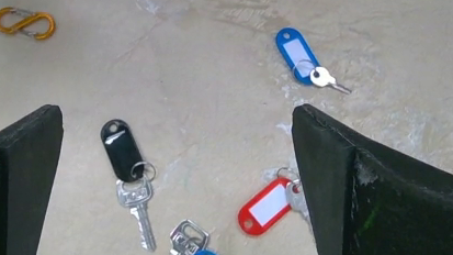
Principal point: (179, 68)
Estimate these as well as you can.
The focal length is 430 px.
Question: What translation vector, in centimetres, points from the camera to the red tag? Axes: x right, y down, z forward.
Answer: (6.2, 9.5, 29.9)

Question: Camera-frame coordinates of the black-tagged key (x right, y down, z forward), in centimetres?
Answer: (-4.5, 5.2, 31.9)

